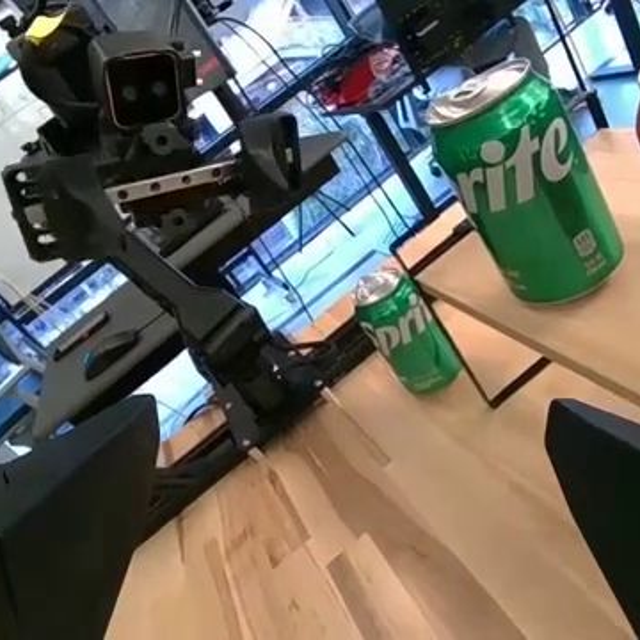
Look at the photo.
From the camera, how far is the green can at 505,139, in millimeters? The camera sees the green can at 505,139 at a depth of 273mm.
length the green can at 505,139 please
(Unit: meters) The actual length of the green can at 505,139 is close to 0.129m.
